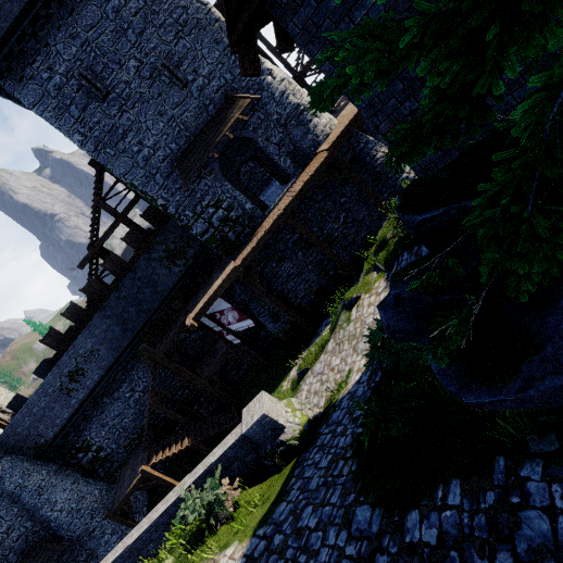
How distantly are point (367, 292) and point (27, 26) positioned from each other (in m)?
19.4

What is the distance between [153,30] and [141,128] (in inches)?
184

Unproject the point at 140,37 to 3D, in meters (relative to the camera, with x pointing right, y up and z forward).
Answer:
(-6.98, 12.12, 17.43)

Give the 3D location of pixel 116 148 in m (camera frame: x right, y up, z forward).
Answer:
(-8.61, 6.96, 18.34)

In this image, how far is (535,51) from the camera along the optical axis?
12.6ft

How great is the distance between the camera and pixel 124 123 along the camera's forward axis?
18152 mm

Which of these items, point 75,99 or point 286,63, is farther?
point 286,63

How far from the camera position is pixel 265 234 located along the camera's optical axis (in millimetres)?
18151

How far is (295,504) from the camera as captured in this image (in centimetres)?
768

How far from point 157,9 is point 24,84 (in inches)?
290

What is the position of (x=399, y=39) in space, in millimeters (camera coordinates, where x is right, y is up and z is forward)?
(941, 1926, 2775)

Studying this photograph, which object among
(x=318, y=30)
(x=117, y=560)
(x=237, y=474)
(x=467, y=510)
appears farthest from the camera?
(x=117, y=560)

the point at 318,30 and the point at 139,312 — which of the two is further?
the point at 139,312

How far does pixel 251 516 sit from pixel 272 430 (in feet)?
7.14

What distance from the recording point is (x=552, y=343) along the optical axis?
3.01 metres

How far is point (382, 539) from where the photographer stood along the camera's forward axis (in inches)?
209

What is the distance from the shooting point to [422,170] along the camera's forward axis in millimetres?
6200

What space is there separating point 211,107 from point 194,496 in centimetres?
1794

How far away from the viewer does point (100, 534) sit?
21.3 m

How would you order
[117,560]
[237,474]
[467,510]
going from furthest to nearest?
[117,560] → [237,474] → [467,510]

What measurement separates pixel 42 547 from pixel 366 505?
24.3 m

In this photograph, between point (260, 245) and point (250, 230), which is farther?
point (250, 230)

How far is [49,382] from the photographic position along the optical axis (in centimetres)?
2141
